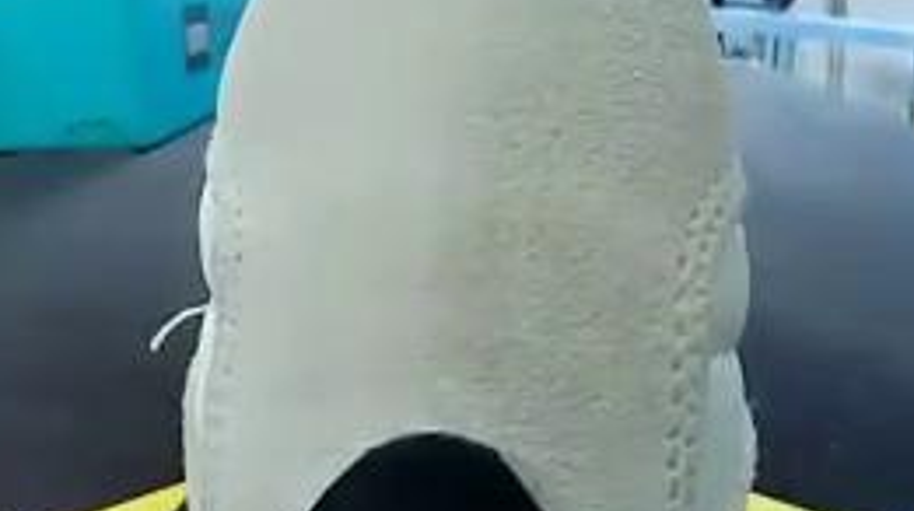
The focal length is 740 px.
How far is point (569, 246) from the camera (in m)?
0.076
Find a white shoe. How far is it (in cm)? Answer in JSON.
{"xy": [471, 204], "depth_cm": 7.7}
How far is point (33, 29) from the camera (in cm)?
46.6
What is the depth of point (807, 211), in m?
0.368
